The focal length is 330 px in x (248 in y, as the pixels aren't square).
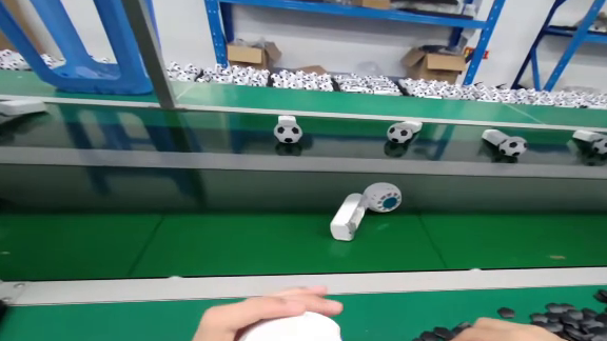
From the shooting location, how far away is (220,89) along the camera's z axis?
278.3 cm

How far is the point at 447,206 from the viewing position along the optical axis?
0.572m

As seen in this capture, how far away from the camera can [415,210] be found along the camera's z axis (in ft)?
1.834

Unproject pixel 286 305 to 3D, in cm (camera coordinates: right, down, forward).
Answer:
(-1.1, 9.1, 15.7)

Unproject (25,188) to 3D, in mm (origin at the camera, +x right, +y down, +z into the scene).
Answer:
(-466, 52, 649)

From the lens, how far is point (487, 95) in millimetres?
2264

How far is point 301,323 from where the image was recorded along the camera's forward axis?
155mm

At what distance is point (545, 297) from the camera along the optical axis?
0.341 m

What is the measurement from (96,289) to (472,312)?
0.442 m

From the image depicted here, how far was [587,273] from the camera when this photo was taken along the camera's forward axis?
1.266 feet

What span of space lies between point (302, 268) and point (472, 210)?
34.8cm

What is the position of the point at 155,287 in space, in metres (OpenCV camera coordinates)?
(-0.178, 0.183, 0.389)

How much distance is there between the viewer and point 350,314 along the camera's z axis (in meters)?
0.334

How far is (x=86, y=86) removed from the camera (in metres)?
1.113
